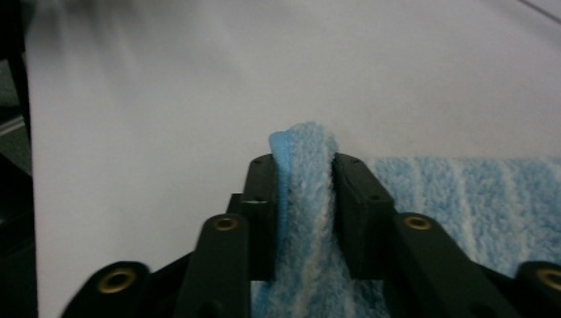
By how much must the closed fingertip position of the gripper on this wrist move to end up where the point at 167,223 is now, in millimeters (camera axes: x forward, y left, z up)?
(17, 60, -22)

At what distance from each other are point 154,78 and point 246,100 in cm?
6.5

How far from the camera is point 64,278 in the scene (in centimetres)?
12.3

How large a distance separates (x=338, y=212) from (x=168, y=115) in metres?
0.119

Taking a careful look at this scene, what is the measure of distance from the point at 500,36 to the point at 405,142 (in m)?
0.089

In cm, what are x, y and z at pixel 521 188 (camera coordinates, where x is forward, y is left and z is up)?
(7.9, -6.7, -0.8)

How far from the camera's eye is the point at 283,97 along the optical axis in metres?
0.156

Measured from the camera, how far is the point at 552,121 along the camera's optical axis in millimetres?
128

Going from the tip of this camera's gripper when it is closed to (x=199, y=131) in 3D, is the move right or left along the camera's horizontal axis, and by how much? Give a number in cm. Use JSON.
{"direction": "left", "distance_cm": 5.2}

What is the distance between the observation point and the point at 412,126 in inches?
5.38

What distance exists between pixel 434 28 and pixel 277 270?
166 mm

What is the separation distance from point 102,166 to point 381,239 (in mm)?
144

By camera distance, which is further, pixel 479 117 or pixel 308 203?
pixel 479 117

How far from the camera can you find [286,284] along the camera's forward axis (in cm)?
7.4

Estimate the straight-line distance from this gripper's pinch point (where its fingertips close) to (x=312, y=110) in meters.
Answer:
0.049

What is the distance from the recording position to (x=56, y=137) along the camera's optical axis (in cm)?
16.5

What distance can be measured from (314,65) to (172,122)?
86 mm

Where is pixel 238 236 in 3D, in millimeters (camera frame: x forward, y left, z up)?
(62, 9, -17)

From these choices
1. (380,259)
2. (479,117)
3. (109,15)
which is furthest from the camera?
(109,15)

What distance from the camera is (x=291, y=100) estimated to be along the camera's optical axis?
15.4cm

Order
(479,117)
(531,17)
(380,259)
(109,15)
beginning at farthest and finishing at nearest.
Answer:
(109,15) → (531,17) → (479,117) → (380,259)

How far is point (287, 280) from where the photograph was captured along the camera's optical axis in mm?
74

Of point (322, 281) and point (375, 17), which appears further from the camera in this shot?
point (375, 17)

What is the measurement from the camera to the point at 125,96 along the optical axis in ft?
0.569

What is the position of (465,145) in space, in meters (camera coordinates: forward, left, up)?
(0.128, -0.083, 0.006)

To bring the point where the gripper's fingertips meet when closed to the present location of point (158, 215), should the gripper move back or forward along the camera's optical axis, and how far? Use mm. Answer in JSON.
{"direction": "forward", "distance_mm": 19}
